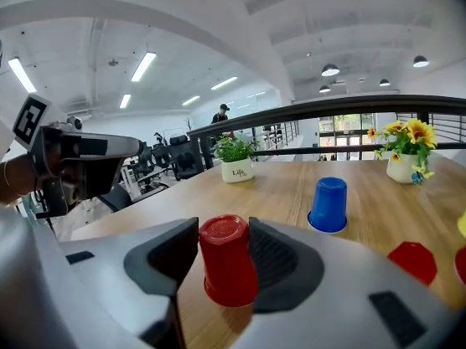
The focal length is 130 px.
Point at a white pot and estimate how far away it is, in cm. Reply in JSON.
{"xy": [239, 171], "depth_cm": 43.7}
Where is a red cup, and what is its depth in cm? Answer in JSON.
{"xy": [224, 236], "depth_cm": 9.0}
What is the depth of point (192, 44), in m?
2.504
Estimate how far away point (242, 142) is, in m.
0.427
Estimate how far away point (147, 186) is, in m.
0.931
